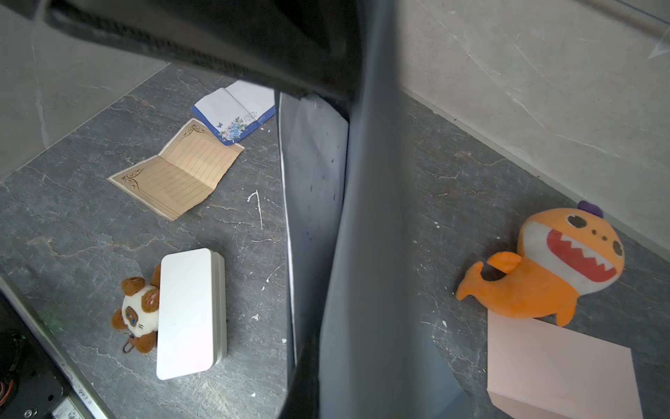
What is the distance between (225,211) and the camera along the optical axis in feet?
1.318

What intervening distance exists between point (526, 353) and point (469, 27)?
49.2 centimetres

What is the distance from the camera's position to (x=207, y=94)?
479mm

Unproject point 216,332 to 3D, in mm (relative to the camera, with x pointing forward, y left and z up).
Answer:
(302, 137, -147)

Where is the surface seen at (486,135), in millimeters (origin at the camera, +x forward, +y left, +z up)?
(495, -347, 147)

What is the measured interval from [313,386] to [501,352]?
1.372 feet

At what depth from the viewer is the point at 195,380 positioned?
31.9 cm

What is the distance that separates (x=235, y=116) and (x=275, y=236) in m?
0.244

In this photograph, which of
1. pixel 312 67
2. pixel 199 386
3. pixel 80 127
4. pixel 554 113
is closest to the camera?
pixel 312 67

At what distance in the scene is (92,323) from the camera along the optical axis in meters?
0.333

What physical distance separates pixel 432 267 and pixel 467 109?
1.061ft

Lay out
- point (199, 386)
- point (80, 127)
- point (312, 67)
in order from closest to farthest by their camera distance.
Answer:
point (312, 67), point (199, 386), point (80, 127)

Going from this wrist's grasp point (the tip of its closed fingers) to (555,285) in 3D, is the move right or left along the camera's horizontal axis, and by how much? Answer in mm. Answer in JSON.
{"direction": "right", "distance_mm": 318}

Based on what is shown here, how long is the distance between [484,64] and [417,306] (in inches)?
16.09

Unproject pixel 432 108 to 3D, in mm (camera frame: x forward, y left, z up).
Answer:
(511, -240, 206)

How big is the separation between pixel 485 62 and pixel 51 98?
80.1 centimetres

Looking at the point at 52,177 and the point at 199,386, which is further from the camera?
the point at 52,177

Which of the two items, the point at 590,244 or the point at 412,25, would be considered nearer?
the point at 590,244

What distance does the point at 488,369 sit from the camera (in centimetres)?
34.1

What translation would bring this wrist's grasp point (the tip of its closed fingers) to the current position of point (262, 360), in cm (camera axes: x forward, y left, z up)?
(23.6, 8.5, -14.7)

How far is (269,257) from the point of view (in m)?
0.380

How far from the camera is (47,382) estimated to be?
30.0 cm

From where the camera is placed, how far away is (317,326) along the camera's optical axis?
0.086m

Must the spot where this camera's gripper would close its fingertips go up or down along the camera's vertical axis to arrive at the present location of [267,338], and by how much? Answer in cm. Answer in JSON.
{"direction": "down", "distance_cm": 12.3}

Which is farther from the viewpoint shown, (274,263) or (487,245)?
(487,245)

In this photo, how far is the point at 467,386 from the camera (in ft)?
1.092

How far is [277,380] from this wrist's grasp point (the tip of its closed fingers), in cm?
29.1
